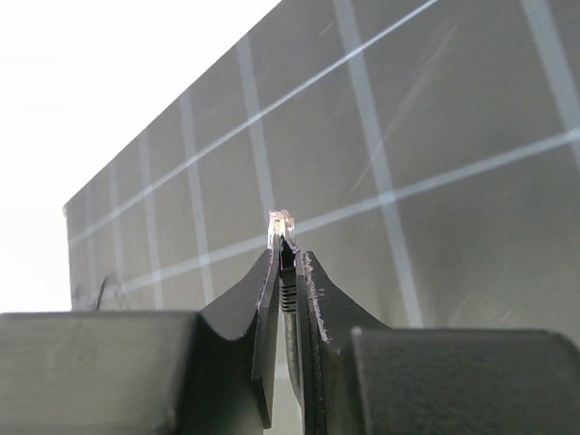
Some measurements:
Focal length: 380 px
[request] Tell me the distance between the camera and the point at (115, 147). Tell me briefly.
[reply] Estimated at 0.521 metres.
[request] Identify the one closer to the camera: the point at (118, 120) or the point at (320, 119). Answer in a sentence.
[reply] Pretty sure it's the point at (320, 119).
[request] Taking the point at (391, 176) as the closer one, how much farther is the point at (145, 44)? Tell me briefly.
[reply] Around 0.100 metres, I think.
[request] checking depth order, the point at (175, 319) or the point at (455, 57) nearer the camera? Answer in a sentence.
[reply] The closer one is the point at (175, 319).
